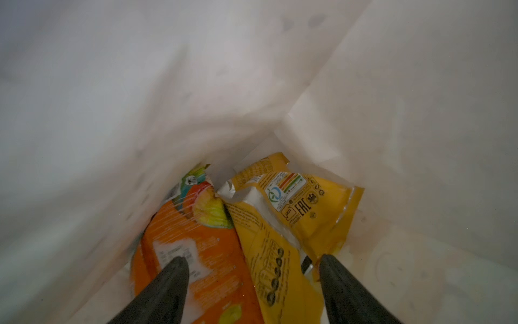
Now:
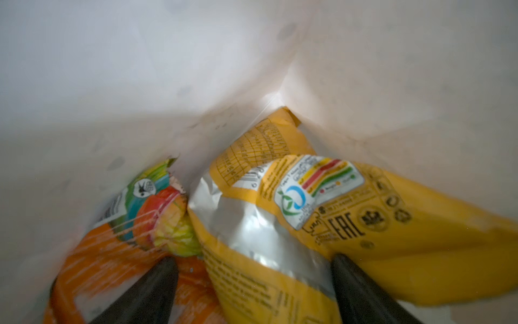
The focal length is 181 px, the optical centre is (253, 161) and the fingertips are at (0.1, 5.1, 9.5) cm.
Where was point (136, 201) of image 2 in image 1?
[186, 187]
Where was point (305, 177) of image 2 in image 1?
[280, 182]
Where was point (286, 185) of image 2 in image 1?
[271, 186]
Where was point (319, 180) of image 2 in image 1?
[287, 184]
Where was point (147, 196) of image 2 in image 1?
[192, 184]
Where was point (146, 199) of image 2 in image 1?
[191, 186]
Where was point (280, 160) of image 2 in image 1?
[268, 173]
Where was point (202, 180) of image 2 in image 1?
[226, 182]
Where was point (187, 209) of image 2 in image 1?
[215, 195]
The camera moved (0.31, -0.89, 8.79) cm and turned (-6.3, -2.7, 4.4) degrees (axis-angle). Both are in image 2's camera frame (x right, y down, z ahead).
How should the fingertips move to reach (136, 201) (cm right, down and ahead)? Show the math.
Same point in image 1: (186, 187)
Lens distortion: small
With the camera's turn undone = (186, 187) rotated by (6.3, 2.7, -4.4) degrees = (198, 171)
Parallax in x = 198 − 136 = 62 px
Pixels from centre = 198 − 253 = -55 px
Depth = (focal length × move right − pixels from centre × move ahead) / parallax = (181 × 0.31 − (-55) × 8.79) / 62 = (56.11 − (-483.45)) / 62 = 539.56 / 62 = 8.7 cm
Right of the camera = (x − centre x) × depth / focal length = (136 − 253) × 8.7 / 181 = -5.6 cm
Down from the camera = (y − centre y) × depth / focal length = (201 − 161) × 8.7 / 181 = 1.9 cm
Offset = (right, down, depth) − fingertips = (-5.6, 1.9, 8.7) − (0.1, 5.1, 9.5) = (-5.7, -3.2, -0.8) cm
Would closing now pinch that exact spot? no
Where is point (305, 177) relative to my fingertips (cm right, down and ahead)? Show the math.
Same point in image 1: (280, 182)
Lens distortion: small
With the camera's turn undone = (280, 182) rotated by (6.3, 2.7, -4.4) degrees = (289, 160)
Parallax in y = 160 − 177 = -17 px
Pixels from centre = 160 − 161 = -1 px
Depth = (focal length × move down − pixels from centre × move ahead) / parallax = (181 × (-0.89) − (-1) × 8.79) / (-17) = (-161.09 − (-8.79)) / (-17) = -152.3 / (-17) = 9.0 cm
Right of the camera = (x − centre x) × depth / focal length = (305 − 253) × 9.0 / 181 = 2.6 cm
Down from the camera = (y − centre y) × depth / focal length = (177 − 161) × 9.0 / 181 = 0.8 cm
Offset = (right, down, depth) − fingertips = (2.6, 0.8, 9.0) − (0.1, 5.1, 9.5) = (2.5, -4.3, -0.5) cm
Would closing now pinch that exact spot? no
